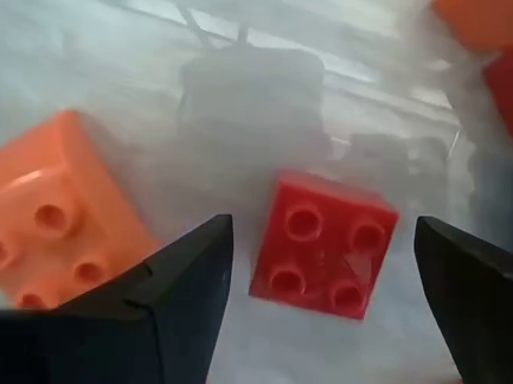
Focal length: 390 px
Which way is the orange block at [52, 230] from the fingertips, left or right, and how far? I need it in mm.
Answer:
My estimate is 67mm to the left.
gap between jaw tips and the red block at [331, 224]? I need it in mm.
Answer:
About 17mm from the red block at [331, 224].
